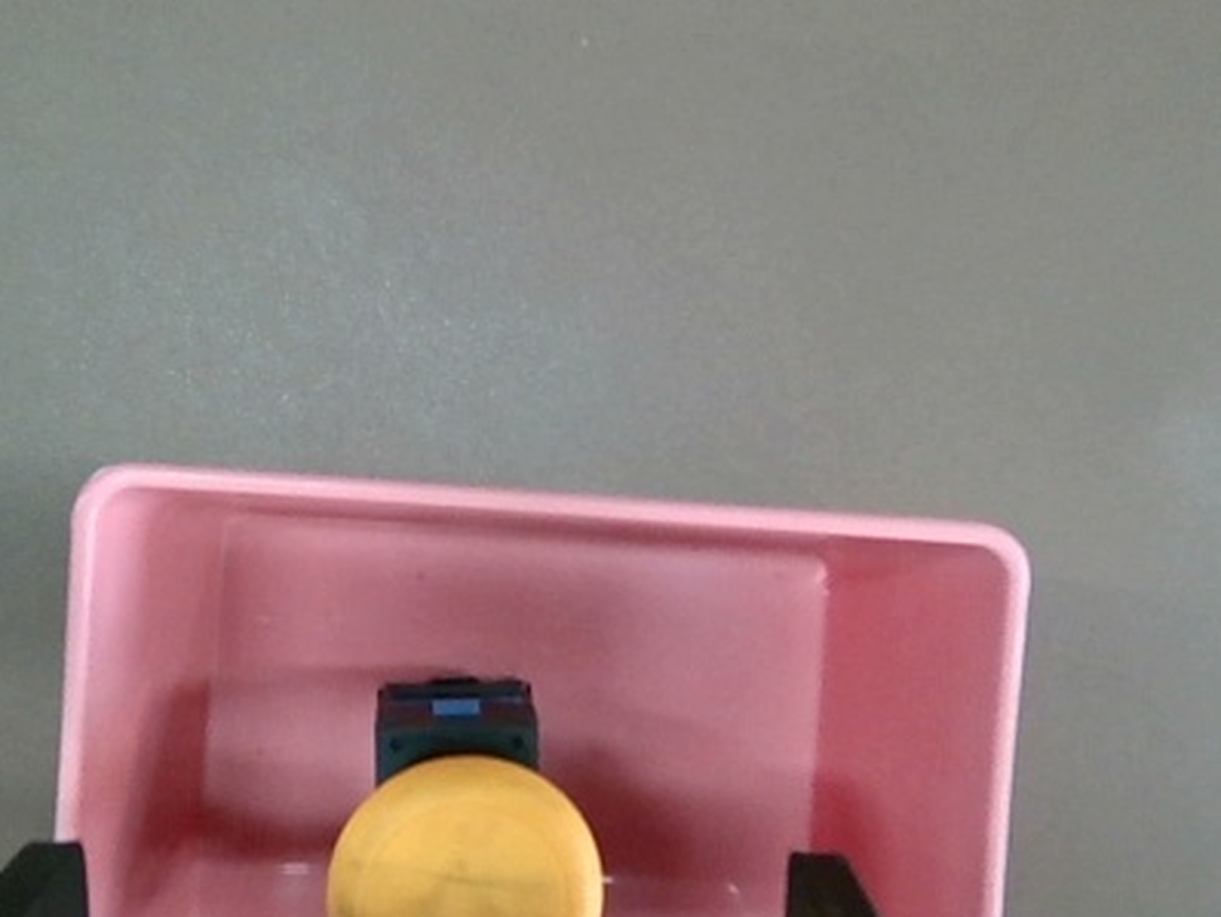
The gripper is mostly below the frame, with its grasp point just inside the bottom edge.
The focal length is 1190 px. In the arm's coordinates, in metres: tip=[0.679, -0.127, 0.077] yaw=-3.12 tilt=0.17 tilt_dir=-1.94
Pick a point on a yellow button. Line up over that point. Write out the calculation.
Yellow button: at (464, 903)
Spot straight below the gripper: (448, 880)
Gap right in the image: about 0.002 m
Gap up in the image: about -0.003 m
Image right, in the arm's axes = (cos(yaw), sin(yaw)) = (cos(-3.12), sin(-3.12)) = (-1.000, -0.022)
Image up, in the arm's axes = (-sin(yaw), cos(yaw)) = (0.022, -1.000)
Move = gap right * image right + gap up * image up = 0.002 * (-1.000, -0.022) + (-0.003) * (0.022, -1.000) = (-0.002, 0.003) m
Goal = tip + move = (0.679, -0.127) + (-0.002, 0.003) = (0.677, -0.124) m
Distance to move = sqrt((-0.002)^2 + 0.003^2) = 0.004 m
Already lined up (within 0.02 m)? 0.004 < 0.02, so yes
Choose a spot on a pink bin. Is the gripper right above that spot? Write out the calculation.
Pink bin: at (918, 630)
Spot straight below the gripper: (448, 880)
Gap right in the image: about 0.084 m
Gap up in the image: about 0.029 m
Image right, in the arm's axes = (cos(yaw), sin(yaw)) = (cos(-3.12), sin(-3.12)) = (-1.000, -0.022)
Image up, in the arm's axes = (-sin(yaw), cos(yaw)) = (0.022, -1.000)
Move = gap right * image right + gap up * image up = 0.084 * (-1.000, -0.022) + 0.029 * (0.022, -1.000) = (-0.083, -0.031) m
Goal = tip + move = (0.679, -0.127) + (-0.083, -0.031) = (0.596, -0.158) m
Distance to move = sqrt((-0.083)^2 + (-0.031)^2) = 0.089 m
Lined up (within 0.02 m)? 0.089 >= 0.02, so no
